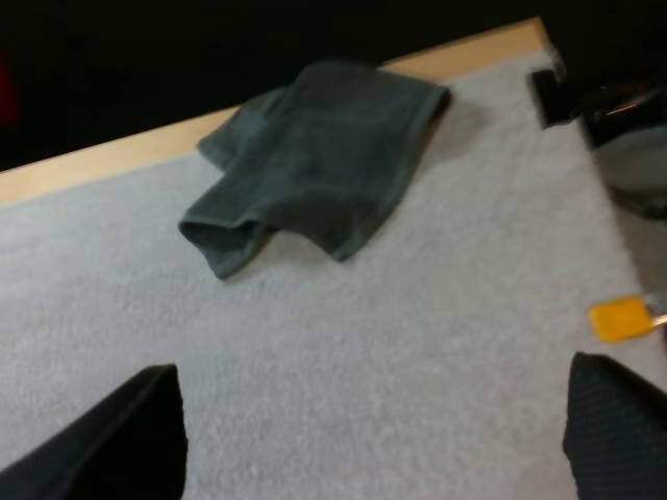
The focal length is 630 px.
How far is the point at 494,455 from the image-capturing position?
0.401 m

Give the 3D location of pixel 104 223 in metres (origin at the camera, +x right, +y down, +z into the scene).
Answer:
(-0.227, -0.035, 0.613)

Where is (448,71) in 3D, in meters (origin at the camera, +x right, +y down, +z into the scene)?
(0.105, -0.185, 0.625)

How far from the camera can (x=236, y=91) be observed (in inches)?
42.05

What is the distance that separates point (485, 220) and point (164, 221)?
29.3 cm

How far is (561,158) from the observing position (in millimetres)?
523

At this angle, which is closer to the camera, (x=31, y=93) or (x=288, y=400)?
(x=288, y=400)

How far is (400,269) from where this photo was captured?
0.500 meters

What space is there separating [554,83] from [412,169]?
15.4cm

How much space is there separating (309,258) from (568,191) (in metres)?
0.214

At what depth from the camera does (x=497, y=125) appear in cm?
56.1

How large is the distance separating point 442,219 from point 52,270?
14.26 inches

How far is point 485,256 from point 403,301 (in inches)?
2.82

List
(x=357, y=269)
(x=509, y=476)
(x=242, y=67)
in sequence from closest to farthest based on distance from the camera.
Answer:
(x=509, y=476) < (x=357, y=269) < (x=242, y=67)

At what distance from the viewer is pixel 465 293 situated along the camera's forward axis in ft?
1.553

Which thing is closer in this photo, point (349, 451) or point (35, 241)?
point (349, 451)

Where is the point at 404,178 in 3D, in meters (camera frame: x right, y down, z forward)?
(0.055, -0.070, 0.547)

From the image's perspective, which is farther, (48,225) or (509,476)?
(48,225)

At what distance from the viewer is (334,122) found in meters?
0.582

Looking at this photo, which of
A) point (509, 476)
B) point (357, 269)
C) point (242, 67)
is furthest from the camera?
point (242, 67)

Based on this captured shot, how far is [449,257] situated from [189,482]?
0.822 feet

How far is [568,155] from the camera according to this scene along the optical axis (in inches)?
20.58

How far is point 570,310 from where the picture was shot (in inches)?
17.51
